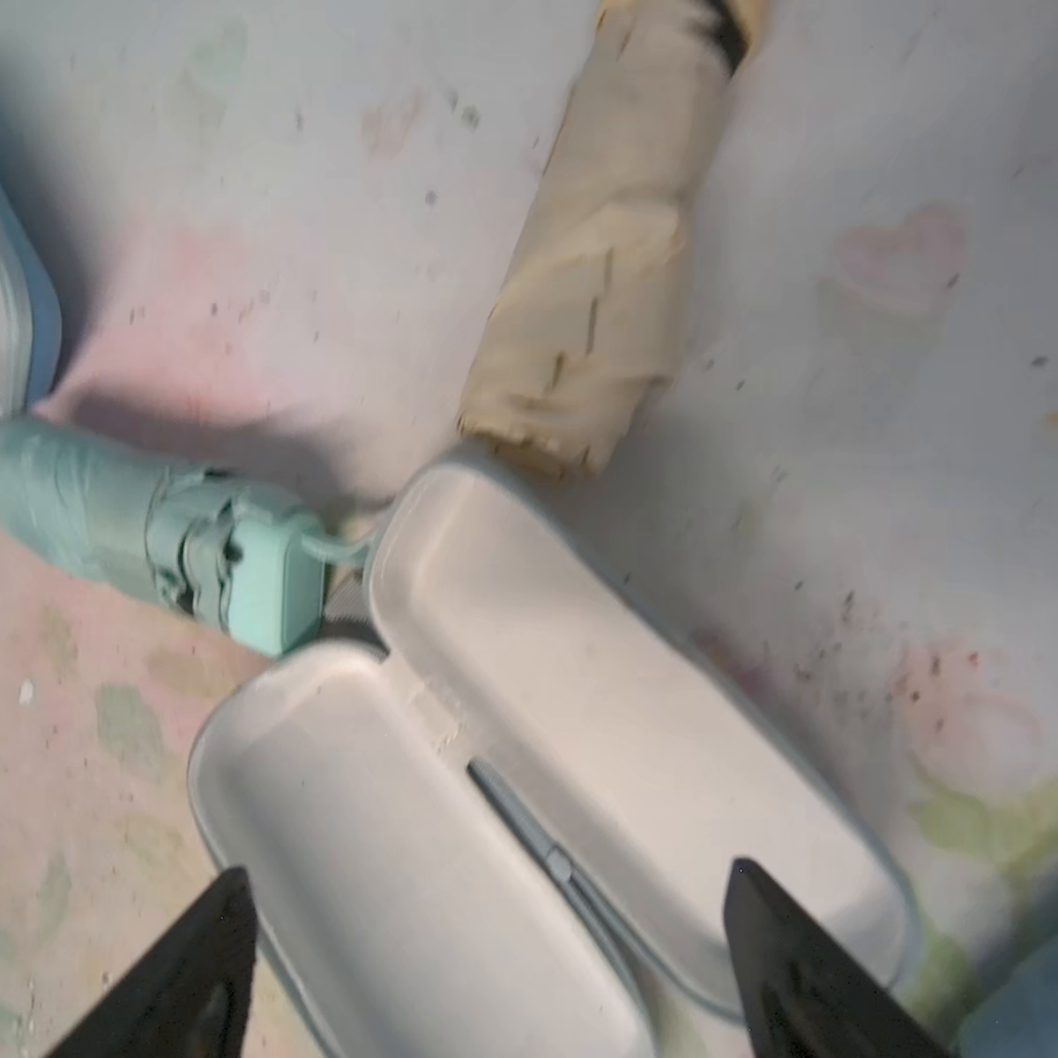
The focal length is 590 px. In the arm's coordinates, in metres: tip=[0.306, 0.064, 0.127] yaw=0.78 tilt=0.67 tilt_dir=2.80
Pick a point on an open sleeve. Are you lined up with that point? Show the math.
Open sleeve: pixel (538, 733)
Going straight down, the gripper lands at: (589, 752)
Offset right in the picture ≈ -0.018 m
Offset up in the picture ≈ 0.005 m
Picture right, in the arm's axes = (cos(yaw), sin(yaw)) = (cos(0.78), sin(0.78)) = (0.711, 0.703)
Picture up, in the arm's axes = (-sin(yaw), cos(yaw)) = (-0.703, 0.711)
Move = offset right × picture right + offset up × picture up = -0.018 × (0.711, 0.703) + 0.005 × (-0.703, 0.711) = (-0.016, -0.009) m
Goal = tip + move = (0.306, 0.064) + (-0.016, -0.009) = (0.290, 0.055) m
Length of the move = √((-0.016)² + (-0.009)²) = 0.018 m
Lined up (within 0.02 m)? 0.018 < 0.02, so yes
